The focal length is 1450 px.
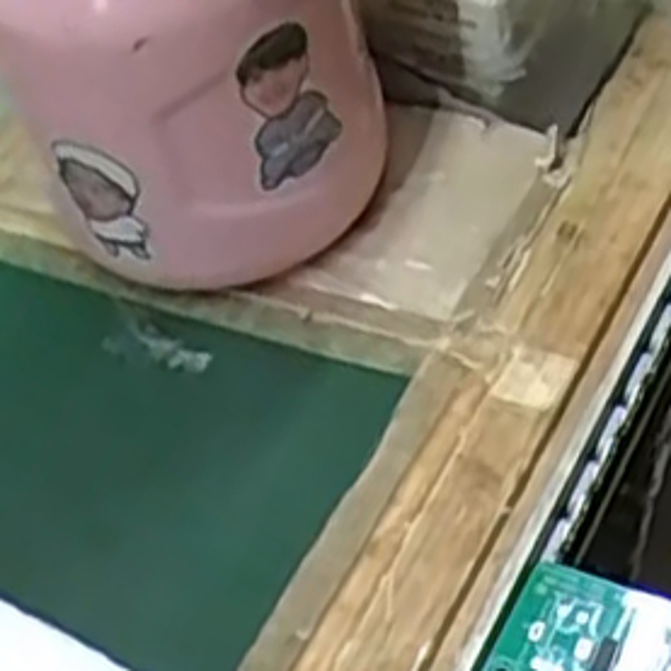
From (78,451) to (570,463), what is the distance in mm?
131

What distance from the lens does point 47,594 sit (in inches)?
14.83

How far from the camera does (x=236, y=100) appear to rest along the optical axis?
37.4 centimetres

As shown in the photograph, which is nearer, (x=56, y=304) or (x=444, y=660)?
(x=444, y=660)

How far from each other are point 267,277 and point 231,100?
0.217 ft

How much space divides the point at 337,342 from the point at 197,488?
5.5 centimetres

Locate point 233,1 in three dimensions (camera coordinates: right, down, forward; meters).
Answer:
(-0.024, -0.081, 0.356)

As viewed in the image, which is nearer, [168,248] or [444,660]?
[444,660]

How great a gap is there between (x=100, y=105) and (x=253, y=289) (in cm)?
7.8

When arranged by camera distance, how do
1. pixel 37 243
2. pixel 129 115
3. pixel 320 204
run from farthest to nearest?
pixel 37 243, pixel 320 204, pixel 129 115

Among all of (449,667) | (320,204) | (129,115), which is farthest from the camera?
(320,204)

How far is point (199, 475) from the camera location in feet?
1.274

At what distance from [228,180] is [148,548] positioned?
0.097 metres

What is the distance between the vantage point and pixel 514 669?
0.339 m

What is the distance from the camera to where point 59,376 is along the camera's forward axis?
419 mm

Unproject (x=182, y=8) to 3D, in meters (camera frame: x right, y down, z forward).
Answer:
(-0.036, -0.078, 0.352)

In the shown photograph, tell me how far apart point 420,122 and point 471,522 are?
150 millimetres

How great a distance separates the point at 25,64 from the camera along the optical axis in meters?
0.375

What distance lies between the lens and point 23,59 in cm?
37.3

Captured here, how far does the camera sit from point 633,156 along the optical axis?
42.7 centimetres

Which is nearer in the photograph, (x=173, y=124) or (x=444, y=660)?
(x=444, y=660)

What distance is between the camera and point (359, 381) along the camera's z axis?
39.5cm

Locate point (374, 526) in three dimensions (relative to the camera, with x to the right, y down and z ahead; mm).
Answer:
(10, 47, 360)
